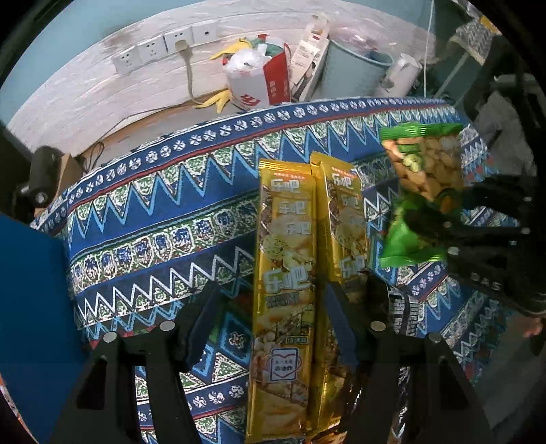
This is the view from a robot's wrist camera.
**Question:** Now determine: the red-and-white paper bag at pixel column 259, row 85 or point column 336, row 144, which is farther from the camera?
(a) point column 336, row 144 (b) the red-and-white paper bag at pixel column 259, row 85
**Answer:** (b)

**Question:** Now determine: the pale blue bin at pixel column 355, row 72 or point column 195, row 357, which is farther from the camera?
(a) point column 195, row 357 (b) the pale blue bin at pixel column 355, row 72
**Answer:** (b)

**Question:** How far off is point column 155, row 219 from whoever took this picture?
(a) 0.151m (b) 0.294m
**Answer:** (a)

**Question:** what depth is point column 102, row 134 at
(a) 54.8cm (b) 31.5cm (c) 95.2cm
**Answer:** (a)

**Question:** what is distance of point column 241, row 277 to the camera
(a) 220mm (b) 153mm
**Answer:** (b)

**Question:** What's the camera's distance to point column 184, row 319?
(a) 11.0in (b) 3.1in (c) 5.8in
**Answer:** (b)

